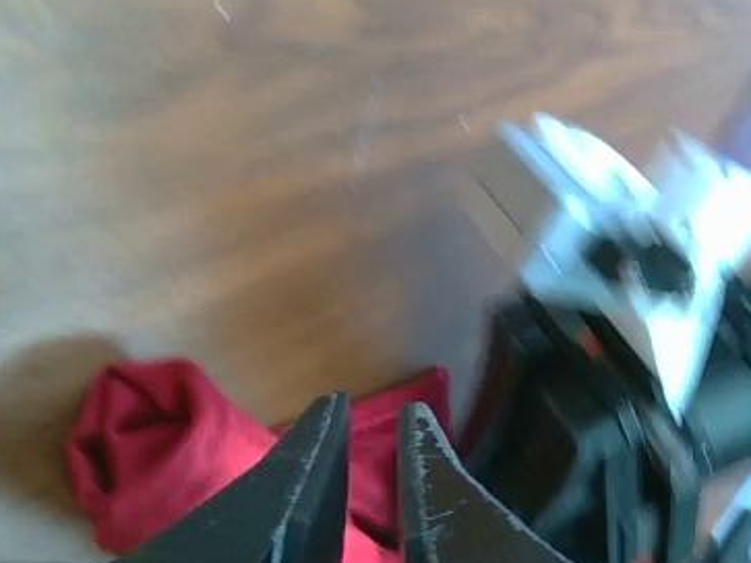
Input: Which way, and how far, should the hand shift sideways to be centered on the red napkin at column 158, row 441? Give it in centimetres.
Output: left 5.3
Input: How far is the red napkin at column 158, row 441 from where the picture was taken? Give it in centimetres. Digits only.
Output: 19.2
